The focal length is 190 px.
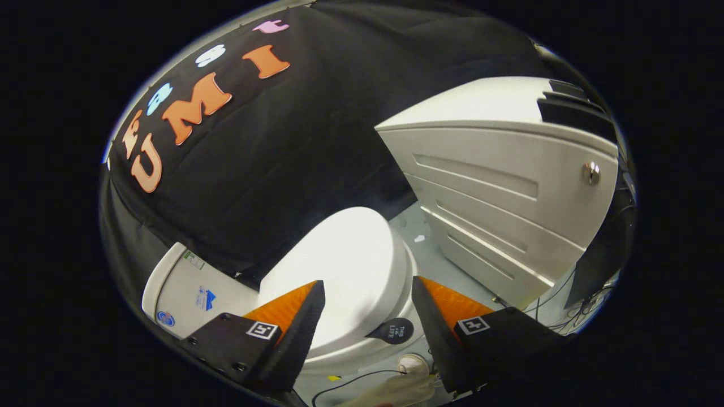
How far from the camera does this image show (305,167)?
2.005ft

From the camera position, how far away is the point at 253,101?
43.3 cm

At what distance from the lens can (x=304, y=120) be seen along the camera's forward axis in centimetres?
53.6

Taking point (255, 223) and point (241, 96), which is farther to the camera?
point (255, 223)

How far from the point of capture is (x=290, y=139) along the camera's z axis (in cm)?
55.1

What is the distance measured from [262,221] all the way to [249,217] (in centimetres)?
5.6

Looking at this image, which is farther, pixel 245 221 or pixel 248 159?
pixel 245 221

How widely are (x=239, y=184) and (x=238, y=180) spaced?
20mm

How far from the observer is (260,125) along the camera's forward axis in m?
0.487

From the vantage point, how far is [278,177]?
0.591 m

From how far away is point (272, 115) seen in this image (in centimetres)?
48.7

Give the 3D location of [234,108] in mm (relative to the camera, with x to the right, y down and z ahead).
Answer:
(-462, -409, 413)

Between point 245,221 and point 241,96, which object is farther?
point 245,221

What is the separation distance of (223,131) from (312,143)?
34.7cm

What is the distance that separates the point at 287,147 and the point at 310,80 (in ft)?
0.974

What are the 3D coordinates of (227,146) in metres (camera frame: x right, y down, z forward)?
(-0.486, -0.256, 0.468)

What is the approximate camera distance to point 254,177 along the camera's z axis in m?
0.559
